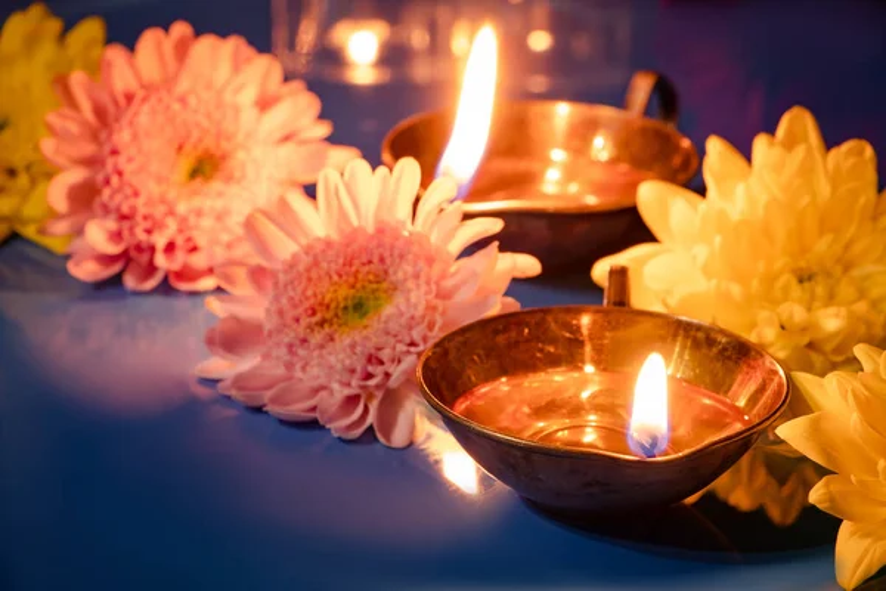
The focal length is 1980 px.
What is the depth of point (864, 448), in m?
0.327
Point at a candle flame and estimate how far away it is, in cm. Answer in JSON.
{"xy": [473, 113], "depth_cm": 44.5}
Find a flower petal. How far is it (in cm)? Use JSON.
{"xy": [829, 443], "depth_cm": 32.9}
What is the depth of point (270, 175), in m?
0.443
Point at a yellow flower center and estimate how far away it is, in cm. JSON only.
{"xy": [356, 303], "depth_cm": 38.0}
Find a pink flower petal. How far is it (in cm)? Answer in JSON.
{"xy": [359, 192], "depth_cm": 38.8}
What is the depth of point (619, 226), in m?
0.420
